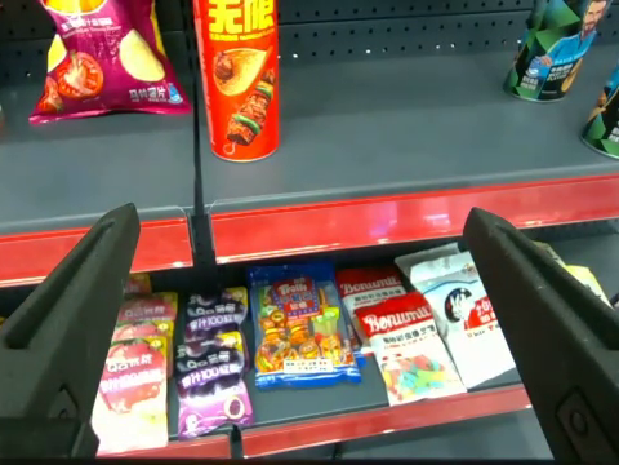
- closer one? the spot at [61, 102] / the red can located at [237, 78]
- The red can located at [237, 78] is closest.
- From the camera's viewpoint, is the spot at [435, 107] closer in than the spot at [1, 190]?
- No
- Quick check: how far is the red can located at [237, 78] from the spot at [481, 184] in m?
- 0.217 m
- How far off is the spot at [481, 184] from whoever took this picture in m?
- 0.364 m from the camera.
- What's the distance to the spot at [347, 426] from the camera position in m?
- Depth: 0.651 m.
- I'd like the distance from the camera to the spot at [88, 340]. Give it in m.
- Somewhere near 0.090 m.
